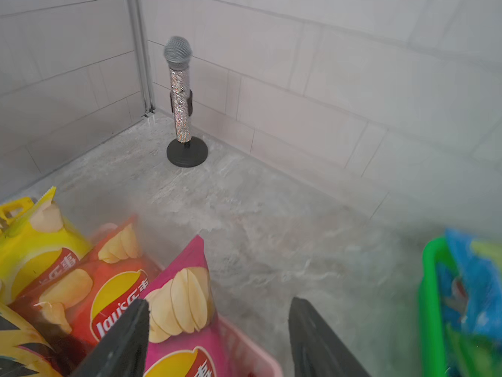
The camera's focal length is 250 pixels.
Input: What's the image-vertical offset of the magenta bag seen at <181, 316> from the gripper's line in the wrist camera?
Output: 145mm down
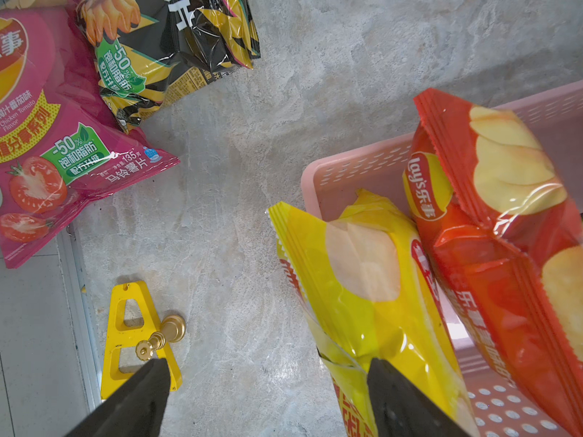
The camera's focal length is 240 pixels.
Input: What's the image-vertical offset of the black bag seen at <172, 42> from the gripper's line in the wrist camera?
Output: 132mm up
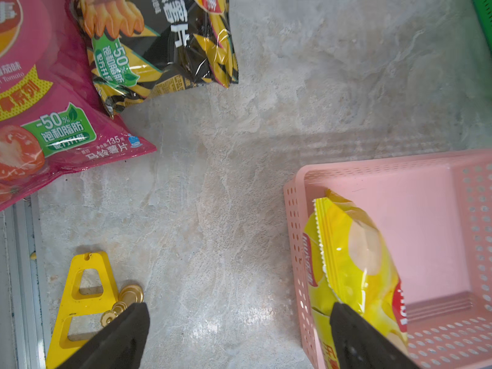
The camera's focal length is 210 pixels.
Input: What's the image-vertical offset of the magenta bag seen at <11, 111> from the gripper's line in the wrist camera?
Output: 64mm up
